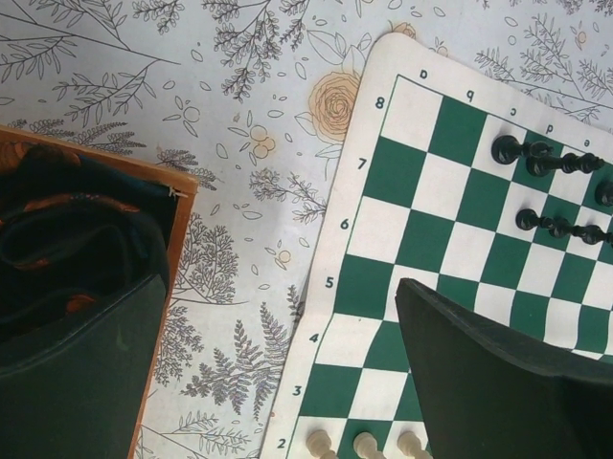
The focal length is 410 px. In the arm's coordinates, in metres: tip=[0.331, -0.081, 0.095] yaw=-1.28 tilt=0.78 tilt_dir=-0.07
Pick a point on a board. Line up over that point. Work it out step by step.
Board: at (427, 201)
Where the gripper would land: (231, 243)
Gap right in the picture ≈ 0.127 m
Gap up in the picture ≈ 0.021 m
Picture right, in the arm's axes = (cos(yaw), sin(yaw)) = (cos(-1.28), sin(-1.28)) = (0.287, -0.958)
Picture up, in the arm's axes = (-sin(yaw), cos(yaw)) = (0.958, 0.287)
Move = gap right × picture right + gap up × picture up = 0.127 × (0.287, -0.958) + 0.021 × (0.958, 0.287) = (0.057, -0.116) m
Goal = tip + move = (0.331, -0.081) + (0.057, -0.116) = (0.388, -0.197) m
Length of the move = √(0.057² + (-0.116)²) = 0.129 m
Already lined up (within 0.02 m)? 0.129 ≥ 0.02, so no
